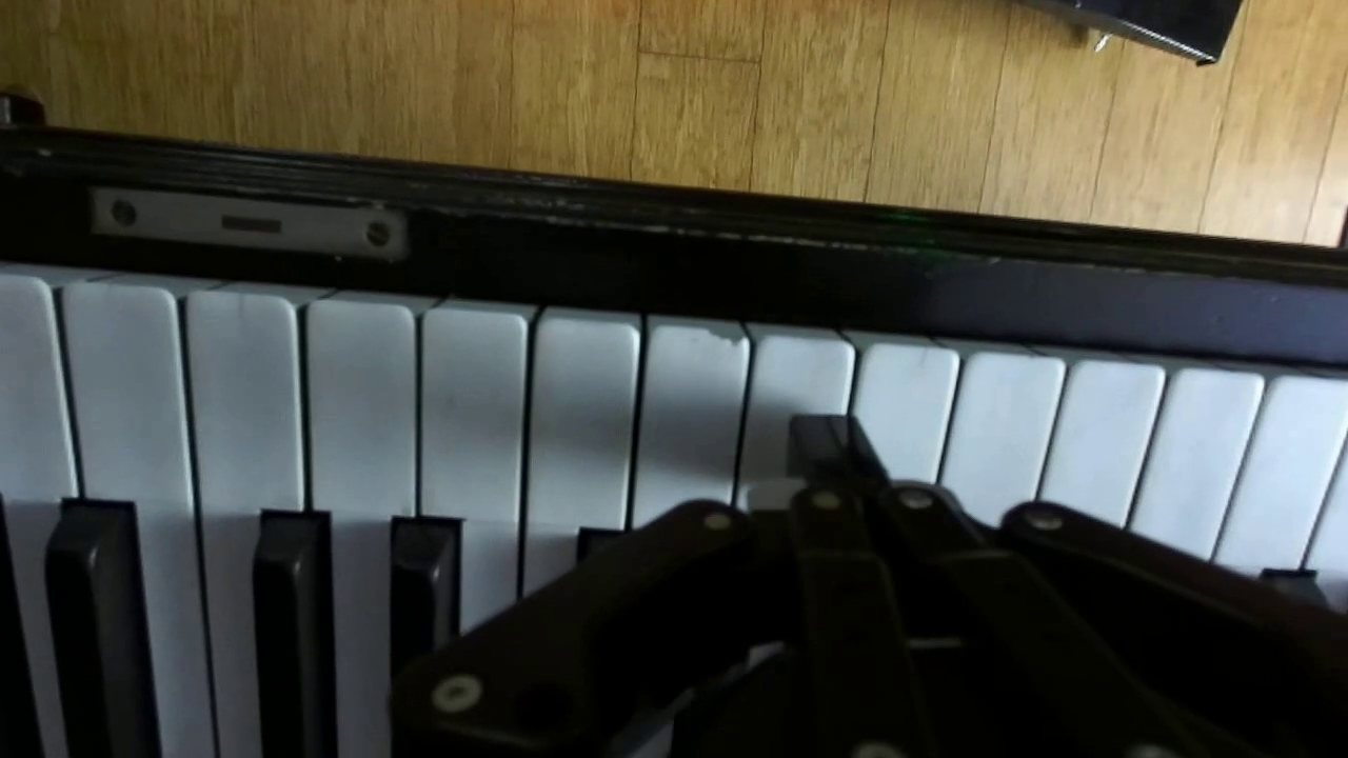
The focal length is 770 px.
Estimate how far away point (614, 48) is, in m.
0.832
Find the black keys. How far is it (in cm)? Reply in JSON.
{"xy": [296, 622], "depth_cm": 16.4}
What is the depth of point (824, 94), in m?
0.854
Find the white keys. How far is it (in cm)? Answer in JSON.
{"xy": [364, 412], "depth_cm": 16.3}
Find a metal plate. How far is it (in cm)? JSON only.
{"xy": [252, 223], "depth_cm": 17.2}
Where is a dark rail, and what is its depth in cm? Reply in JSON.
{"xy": [653, 258], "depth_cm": 17.7}
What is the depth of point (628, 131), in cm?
85.3
